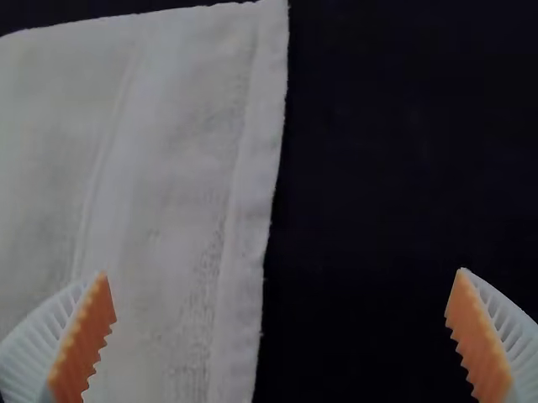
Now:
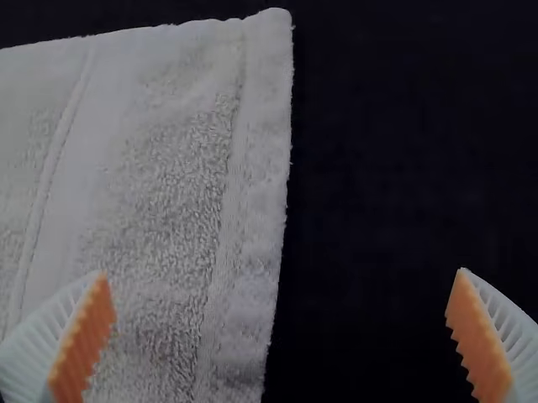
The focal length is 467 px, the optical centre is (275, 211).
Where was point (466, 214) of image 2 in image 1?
[406, 120]
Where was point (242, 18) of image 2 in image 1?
[254, 2]
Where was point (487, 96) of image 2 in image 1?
[426, 49]
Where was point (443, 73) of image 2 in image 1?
[393, 35]
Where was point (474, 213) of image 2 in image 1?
[412, 120]
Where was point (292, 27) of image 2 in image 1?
[288, 8]
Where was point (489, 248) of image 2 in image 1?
[423, 141]
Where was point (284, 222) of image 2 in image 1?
[283, 124]
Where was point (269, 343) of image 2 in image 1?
[274, 196]
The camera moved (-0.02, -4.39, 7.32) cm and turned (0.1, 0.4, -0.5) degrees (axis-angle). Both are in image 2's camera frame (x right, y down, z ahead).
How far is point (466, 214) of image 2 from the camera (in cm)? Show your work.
In image 1: (406, 120)
Lens distortion: too large to triangulate
Depth ≈ 14.0 cm
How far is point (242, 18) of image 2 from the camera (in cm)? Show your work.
In image 1: (254, 2)
Lens distortion: too large to triangulate
Depth ≈ 18.5 cm
